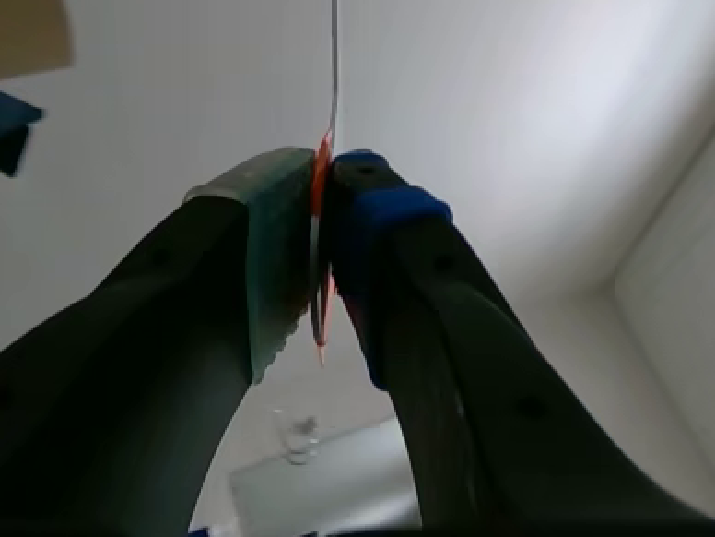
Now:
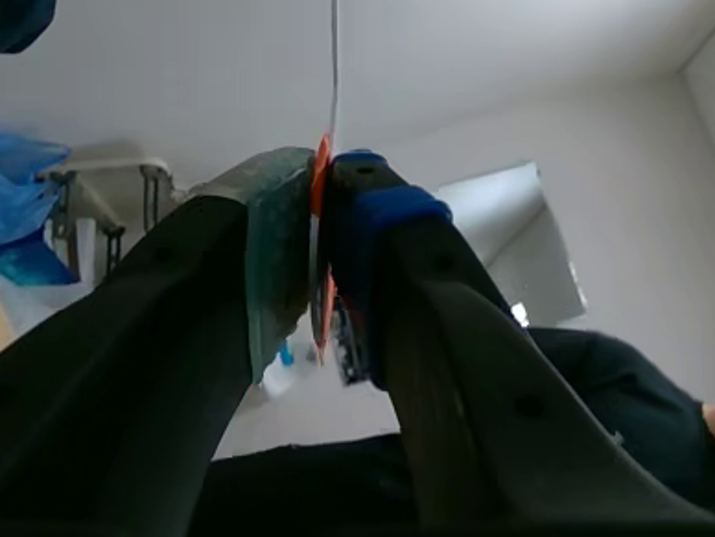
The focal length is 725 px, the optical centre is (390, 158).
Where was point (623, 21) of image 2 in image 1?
[548, 244]
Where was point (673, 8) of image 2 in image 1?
[593, 229]
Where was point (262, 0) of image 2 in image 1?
hidden
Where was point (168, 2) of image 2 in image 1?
[92, 248]
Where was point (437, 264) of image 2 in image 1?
on the gripper
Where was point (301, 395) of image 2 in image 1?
out of view
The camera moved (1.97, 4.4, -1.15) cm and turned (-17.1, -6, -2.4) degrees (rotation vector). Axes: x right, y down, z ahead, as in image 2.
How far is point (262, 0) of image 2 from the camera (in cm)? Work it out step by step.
Same point in image 1: hidden, so can't triangulate
Depth by eye ≈ 163.1 cm
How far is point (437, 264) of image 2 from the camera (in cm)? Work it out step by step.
Same point in image 1: it moves with the camera, so can't triangulate
Depth by eye ≈ 9.2 cm
